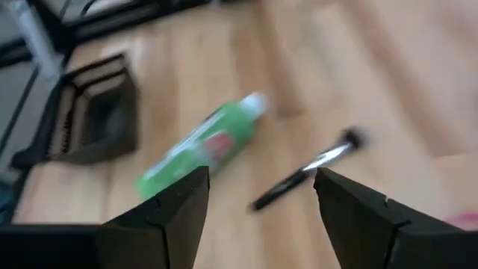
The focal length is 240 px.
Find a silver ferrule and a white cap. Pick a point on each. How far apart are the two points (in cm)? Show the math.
Silver ferrule: pixel (331, 155), depth ≈ 24.8 cm
White cap: pixel (252, 104), depth ≈ 26.7 cm
Difference across the image ≈ 9.7 cm
Depth difference = 26.7 − 24.8 = 1.9 cm
Straight-line distance = √(difference across the image² + depth difference²) = √(9.7² + 1.9²) = 9.9 cm
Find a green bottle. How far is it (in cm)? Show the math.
Position in the image: (218, 138)
Edge pixels: (191, 132), (220, 166)
Size in the image = √((220 − 191)² + (166 − 132)²) = 45 px
Actual size ≈ 4.7 cm
Depth = focal length × actual size ÷ size in the image = 240 × 4.7 ÷ 45 = 25.1 cm
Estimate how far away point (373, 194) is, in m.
0.076
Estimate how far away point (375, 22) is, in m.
0.332
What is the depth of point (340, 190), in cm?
8.2
